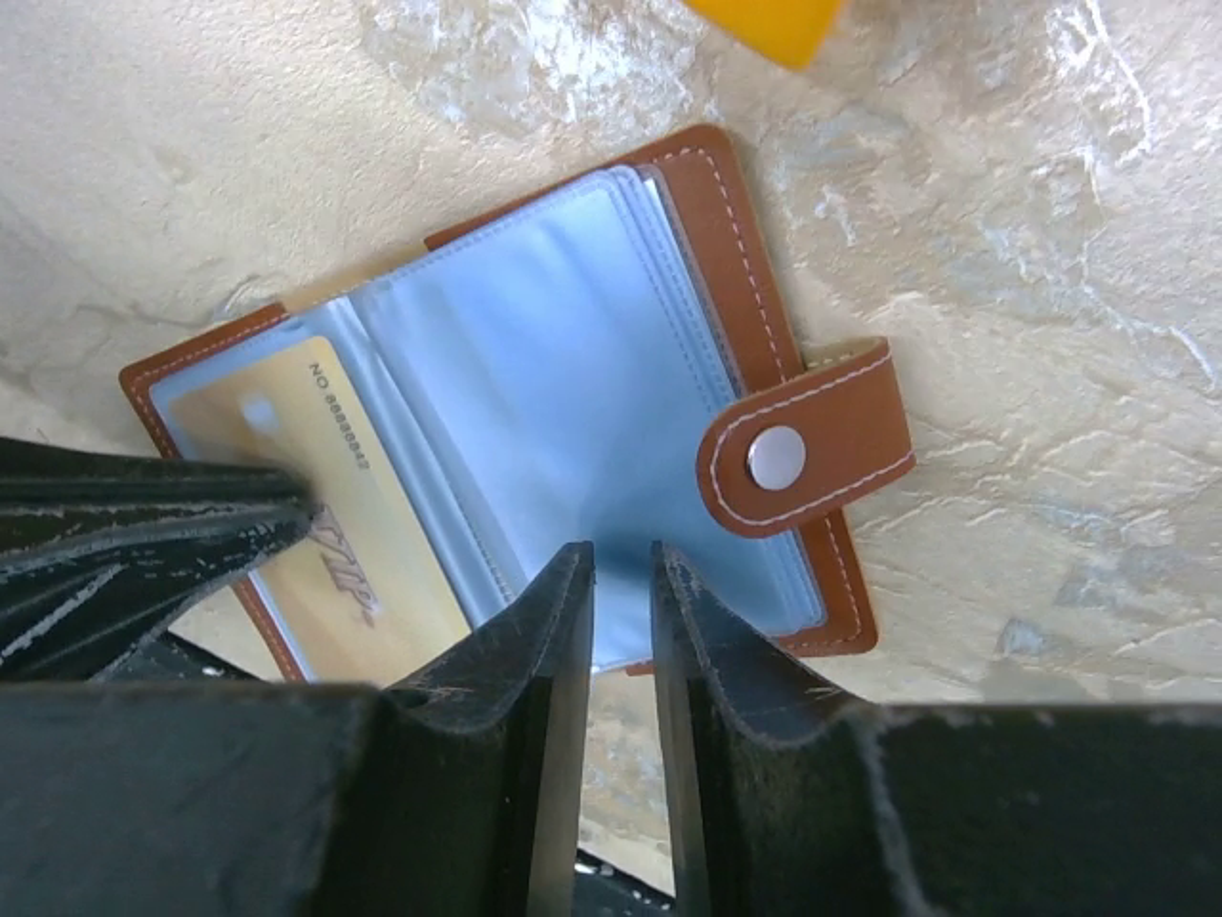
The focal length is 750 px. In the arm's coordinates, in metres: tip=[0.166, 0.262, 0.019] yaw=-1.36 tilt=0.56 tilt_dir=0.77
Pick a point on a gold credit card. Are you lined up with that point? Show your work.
Gold credit card: at (367, 602)
Going straight down, the gripper lands at: (625, 551)
Error right in the picture: about -0.066 m
Error up in the picture: about -0.026 m
Picture right, in the arm's axes = (cos(yaw), sin(yaw)) = (cos(-1.36), sin(-1.36)) = (0.209, -0.978)
Picture up, in the arm's axes = (-sin(yaw), cos(yaw)) = (0.978, 0.209)
Move = error right * picture right + error up * picture up = -0.066 * (0.209, -0.978) + (-0.026) * (0.978, 0.209) = (-0.039, 0.059) m
Target = tip + move = (0.166, 0.262) + (-0.039, 0.059) = (0.127, 0.321) m
Distance to move = sqrt((-0.039)^2 + 0.059^2) = 0.071 m
Lined up (within 0.02 m)? 0.071 >= 0.02, so no
